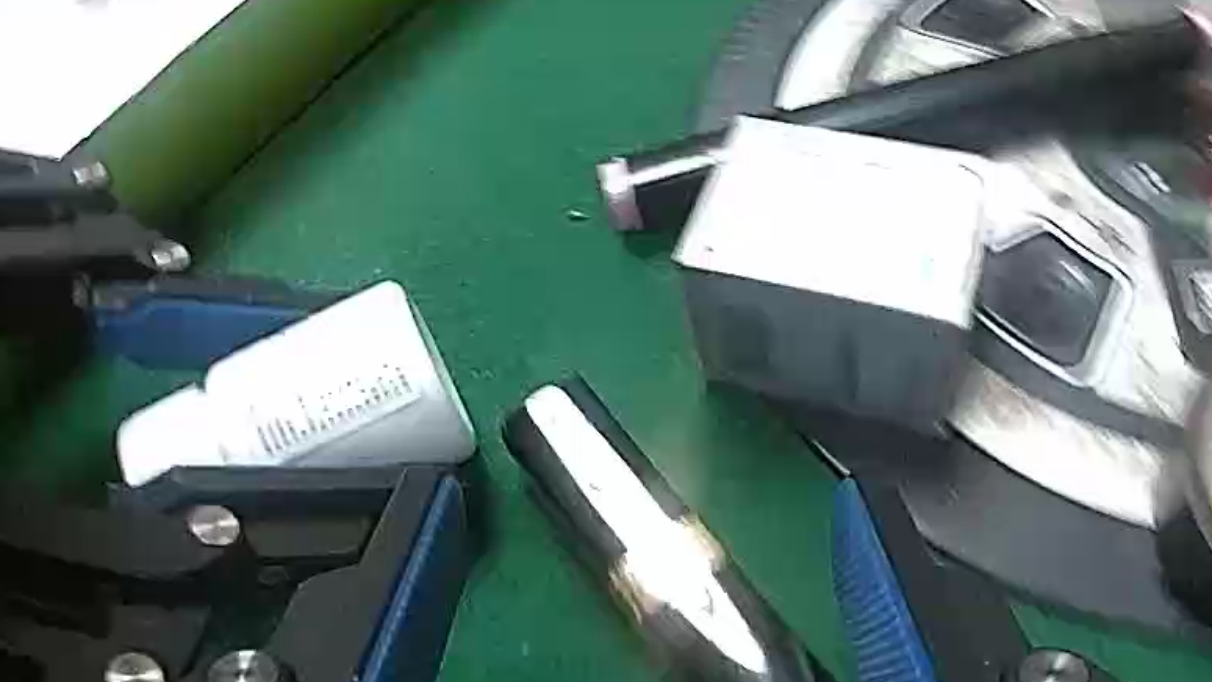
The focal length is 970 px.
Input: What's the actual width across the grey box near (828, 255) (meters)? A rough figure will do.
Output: 0.04 metres
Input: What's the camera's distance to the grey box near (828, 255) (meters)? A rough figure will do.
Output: 0.14 metres
